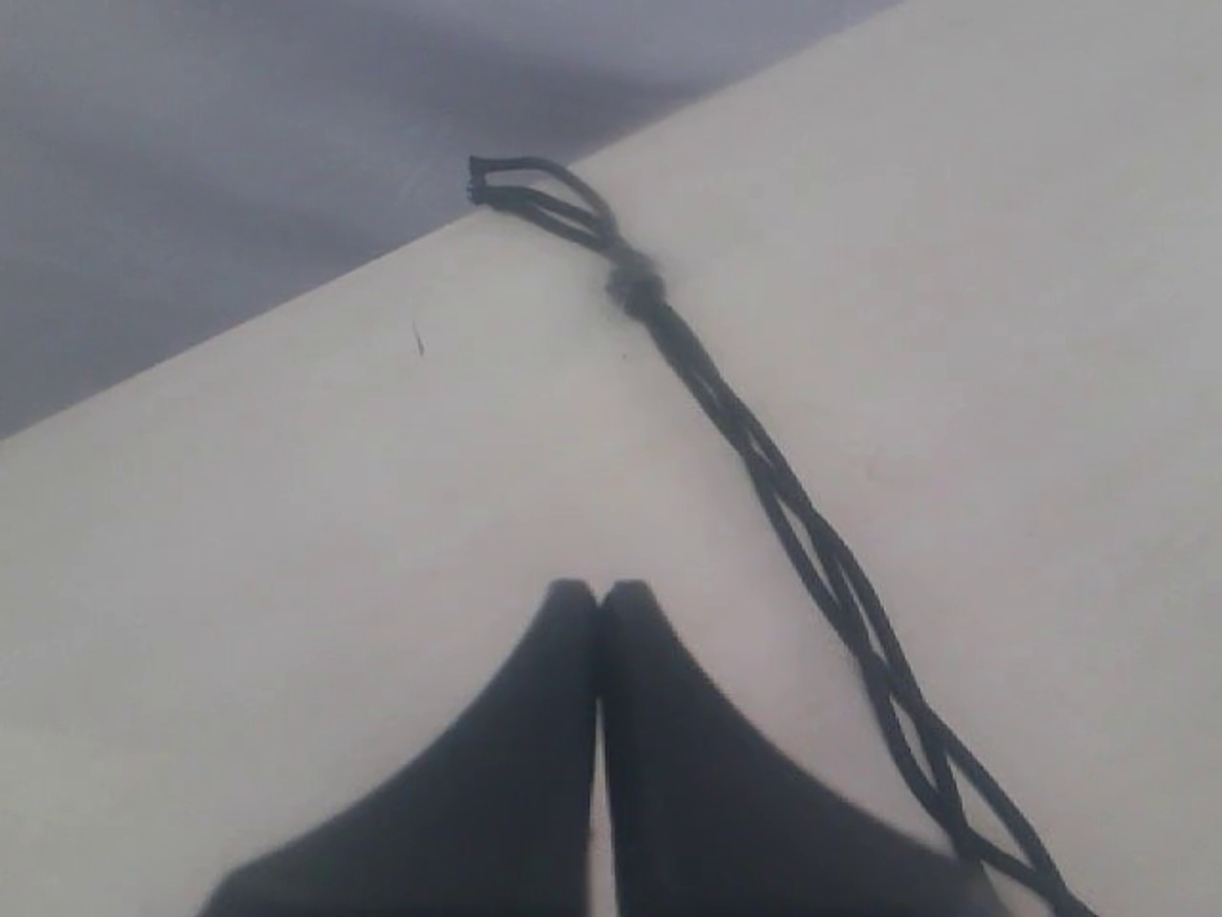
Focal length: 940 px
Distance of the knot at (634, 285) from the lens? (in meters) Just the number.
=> 0.525
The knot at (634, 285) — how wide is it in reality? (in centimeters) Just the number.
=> 2.9
